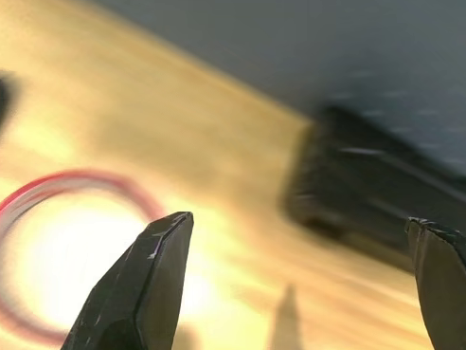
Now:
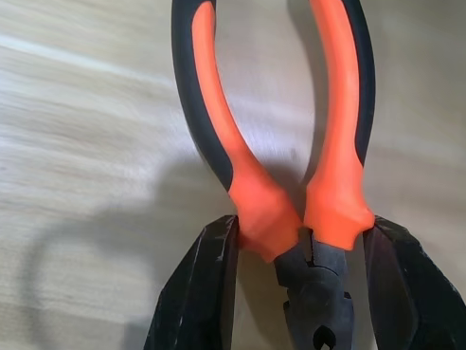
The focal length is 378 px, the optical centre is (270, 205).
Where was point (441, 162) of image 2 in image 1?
[65, 169]
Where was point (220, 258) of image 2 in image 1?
on the gripper
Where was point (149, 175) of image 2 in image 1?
out of view
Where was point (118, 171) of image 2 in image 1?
out of view
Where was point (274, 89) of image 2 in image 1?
out of view
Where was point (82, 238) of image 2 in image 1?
out of view
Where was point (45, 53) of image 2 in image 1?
out of view
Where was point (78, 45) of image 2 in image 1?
out of view
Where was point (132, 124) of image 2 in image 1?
out of view
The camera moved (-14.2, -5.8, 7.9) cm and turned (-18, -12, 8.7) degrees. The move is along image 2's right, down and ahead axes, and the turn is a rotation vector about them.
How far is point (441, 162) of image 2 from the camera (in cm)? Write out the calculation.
In image 1: (65, 169)
Lens distortion: small
Without the rotation = (65, 169) rotated by (18, 12, -8.7) degrees = (137, 77)
Parallax in x = 137 - 441 = -304 px
Pixels from centre = 137 - 270 = -133 px
Depth = (focal length * move right - pixels from centre * move ahead) / parallax = (378 * (-14.2) - (-133) * 7.9) / (-304) = (-5367.6 - (-1050.7)) / (-304) = -4316.9 / (-304) = 14.2 cm
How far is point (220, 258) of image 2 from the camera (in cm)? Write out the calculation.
In image 1: it moves with the camera, so can't triangulate
Depth by eye: about 9.6 cm
